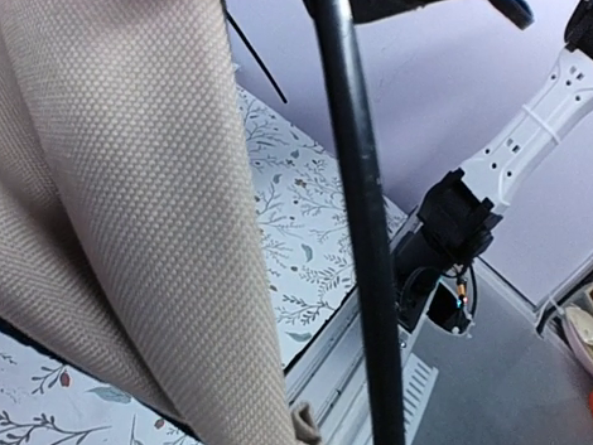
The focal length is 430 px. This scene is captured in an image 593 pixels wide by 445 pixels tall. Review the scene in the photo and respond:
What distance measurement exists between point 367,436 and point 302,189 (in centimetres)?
33.2

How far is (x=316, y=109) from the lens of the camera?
746 mm

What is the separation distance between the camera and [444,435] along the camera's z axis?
14.30 inches

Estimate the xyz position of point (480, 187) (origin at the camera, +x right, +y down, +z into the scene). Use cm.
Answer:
(19.2, -3.8, 42.4)

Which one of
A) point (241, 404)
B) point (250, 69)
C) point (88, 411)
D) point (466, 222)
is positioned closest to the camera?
point (241, 404)

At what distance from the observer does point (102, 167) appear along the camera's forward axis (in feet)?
0.17

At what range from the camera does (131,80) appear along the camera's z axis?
0.165 feet

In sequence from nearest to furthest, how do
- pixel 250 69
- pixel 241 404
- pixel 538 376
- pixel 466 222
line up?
pixel 241 404, pixel 466 222, pixel 538 376, pixel 250 69

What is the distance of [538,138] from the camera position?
38.1 cm

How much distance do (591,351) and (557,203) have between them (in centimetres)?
26.1

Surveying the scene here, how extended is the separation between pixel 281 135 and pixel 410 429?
1.526ft

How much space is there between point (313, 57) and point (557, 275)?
0.56m

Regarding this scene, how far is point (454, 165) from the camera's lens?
26.44 inches

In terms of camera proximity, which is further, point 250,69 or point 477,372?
point 250,69

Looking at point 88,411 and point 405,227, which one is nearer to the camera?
point 88,411

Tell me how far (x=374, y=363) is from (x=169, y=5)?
0.06 meters

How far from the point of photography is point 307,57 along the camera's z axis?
725mm

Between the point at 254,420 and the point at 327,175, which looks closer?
the point at 254,420

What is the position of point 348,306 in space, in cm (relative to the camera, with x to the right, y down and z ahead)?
(5.5, 8.8, 43.9)

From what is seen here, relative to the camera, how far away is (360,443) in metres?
0.32

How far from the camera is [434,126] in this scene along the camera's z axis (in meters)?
0.67

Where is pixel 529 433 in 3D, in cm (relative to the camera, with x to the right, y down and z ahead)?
(28.2, 24.8, 42.2)

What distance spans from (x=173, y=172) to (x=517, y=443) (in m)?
0.51
